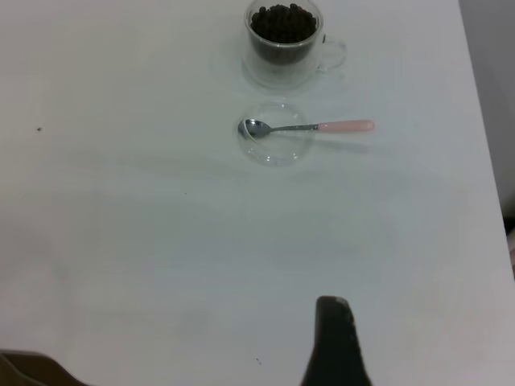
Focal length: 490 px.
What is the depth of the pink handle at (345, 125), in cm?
53.4
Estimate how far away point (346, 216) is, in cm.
51.0
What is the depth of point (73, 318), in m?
0.449
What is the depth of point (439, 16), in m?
0.656
